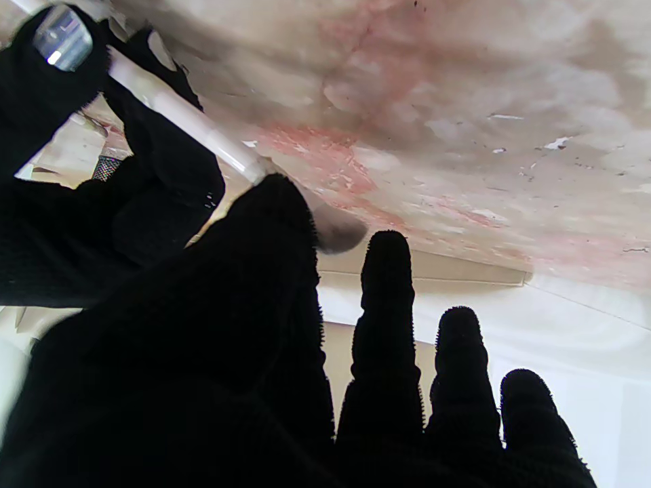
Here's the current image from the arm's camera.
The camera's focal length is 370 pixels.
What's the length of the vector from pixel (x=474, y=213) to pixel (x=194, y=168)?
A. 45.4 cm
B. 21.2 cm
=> B. 21.2 cm
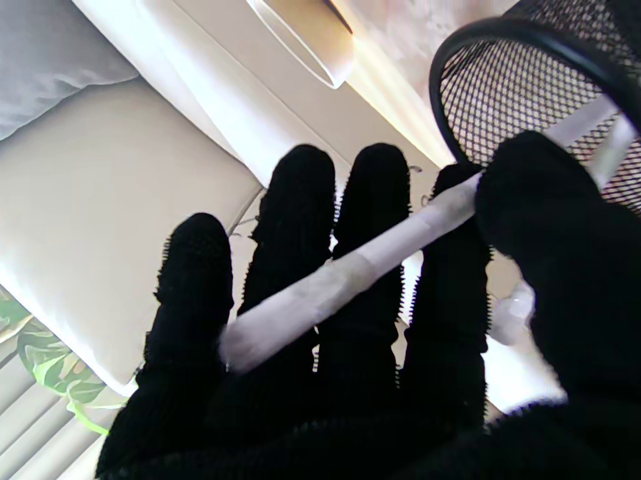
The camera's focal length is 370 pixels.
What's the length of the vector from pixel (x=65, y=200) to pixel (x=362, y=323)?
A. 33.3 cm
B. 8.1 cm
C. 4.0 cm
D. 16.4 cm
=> A. 33.3 cm
